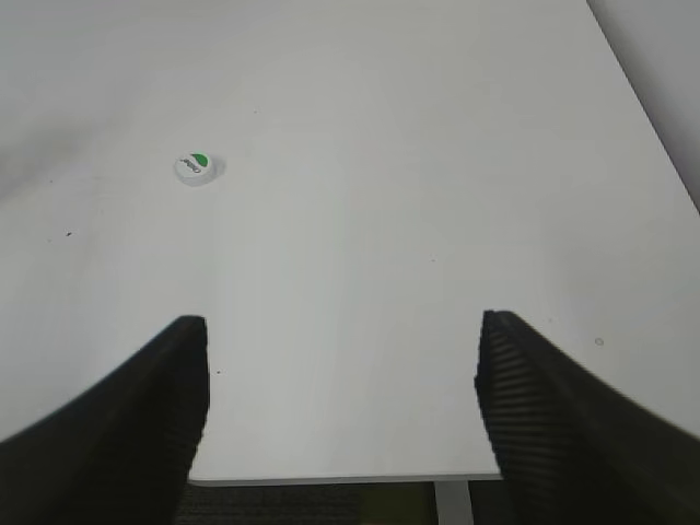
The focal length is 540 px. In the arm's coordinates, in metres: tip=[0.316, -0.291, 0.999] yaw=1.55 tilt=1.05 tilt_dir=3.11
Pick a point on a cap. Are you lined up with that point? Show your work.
Cap: pixel (195, 166)
Spot straight below the gripper: (329, 523)
Gap right in the image ~ -0.115 m
Gap up in the image ~ 0.269 m
Image right, in the arm's axes = (cos(yaw), sin(yaw)) = (cos(1.55), sin(1.55)) = (0.021, 1.000)
Image up, in the arm's axes = (-sin(yaw), cos(yaw)) = (-1.000, 0.021)
Move = gap right * image right + gap up * image up = -0.115 * (0.021, 1.000) + 0.269 * (-1.000, 0.021) = (-0.271, -0.109) m
Target = tip + move = (0.316, -0.291) + (-0.271, -0.109) = (0.045, -0.400) m
Length of the move = sqrt((-0.271)**2 + (-0.109)**2) = 0.292 m
Lined up (within 0.02 m)? 0.292 >= 0.02, so no
